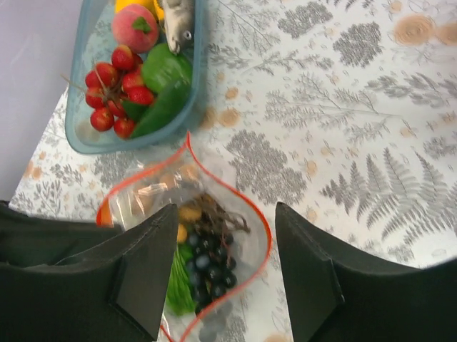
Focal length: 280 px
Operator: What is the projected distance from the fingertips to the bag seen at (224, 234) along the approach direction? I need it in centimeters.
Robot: 7.4 cm.
